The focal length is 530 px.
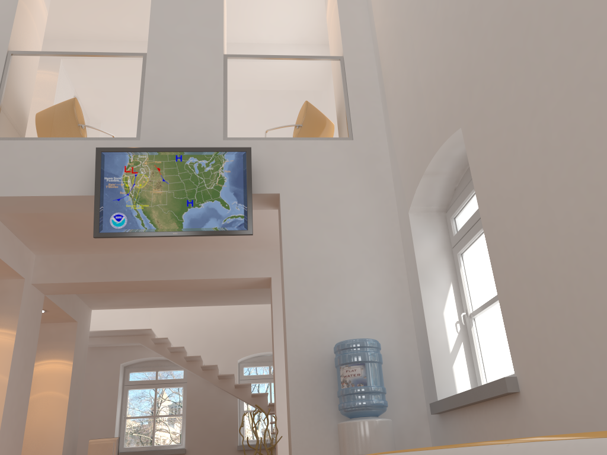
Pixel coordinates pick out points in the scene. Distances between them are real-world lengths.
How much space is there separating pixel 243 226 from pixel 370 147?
1553 millimetres

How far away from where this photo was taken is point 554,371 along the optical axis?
8.14 ft

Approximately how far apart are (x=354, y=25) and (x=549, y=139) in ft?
13.2

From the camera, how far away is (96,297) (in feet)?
29.1

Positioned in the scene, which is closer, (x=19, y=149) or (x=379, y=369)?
(x=379, y=369)

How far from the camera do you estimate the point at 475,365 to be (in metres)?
4.12

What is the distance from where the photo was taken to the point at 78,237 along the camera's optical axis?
6625mm

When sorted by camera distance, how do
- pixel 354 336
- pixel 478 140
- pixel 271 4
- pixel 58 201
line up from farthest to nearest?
pixel 271 4 → pixel 58 201 → pixel 354 336 → pixel 478 140

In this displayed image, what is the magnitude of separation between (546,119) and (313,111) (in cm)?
321

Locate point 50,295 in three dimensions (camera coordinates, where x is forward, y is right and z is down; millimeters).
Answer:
(7567, -3639, 977)

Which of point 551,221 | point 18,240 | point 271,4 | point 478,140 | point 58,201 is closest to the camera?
point 551,221

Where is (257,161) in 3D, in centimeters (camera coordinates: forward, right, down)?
(512, -45, -64)

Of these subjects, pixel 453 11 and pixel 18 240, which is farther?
pixel 18 240

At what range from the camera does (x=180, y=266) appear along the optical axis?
7174 mm

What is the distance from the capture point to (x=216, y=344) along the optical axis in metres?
10.7

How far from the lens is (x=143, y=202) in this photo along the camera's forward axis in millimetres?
4689

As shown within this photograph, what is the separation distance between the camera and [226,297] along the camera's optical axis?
30.6 feet

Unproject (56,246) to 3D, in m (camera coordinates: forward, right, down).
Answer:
(6.82, -3.21, 0.24)

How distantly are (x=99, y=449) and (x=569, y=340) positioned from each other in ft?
25.3

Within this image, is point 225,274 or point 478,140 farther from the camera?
point 225,274

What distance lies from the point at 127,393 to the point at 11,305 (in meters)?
4.54

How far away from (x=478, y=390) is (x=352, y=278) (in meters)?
1.74

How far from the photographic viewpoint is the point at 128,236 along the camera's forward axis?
4617 millimetres
